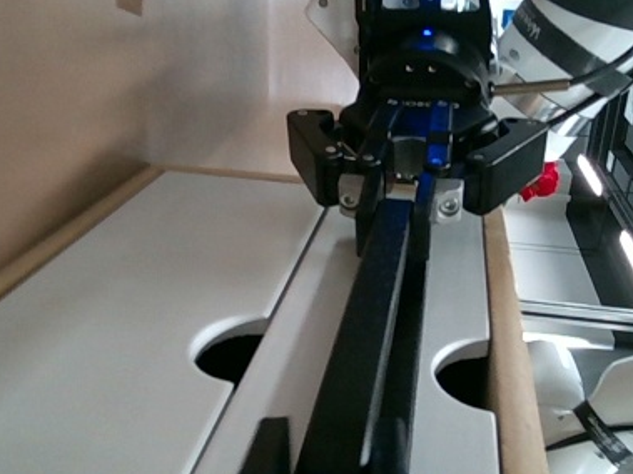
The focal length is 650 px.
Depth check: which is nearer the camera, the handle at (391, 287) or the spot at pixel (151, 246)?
The handle at (391, 287)
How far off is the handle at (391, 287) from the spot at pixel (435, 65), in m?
0.150 metres
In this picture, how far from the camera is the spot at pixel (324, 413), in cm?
15.5 centimetres
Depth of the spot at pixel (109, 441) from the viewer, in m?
0.192 metres
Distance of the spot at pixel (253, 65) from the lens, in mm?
590 millimetres
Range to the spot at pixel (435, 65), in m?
0.312 metres
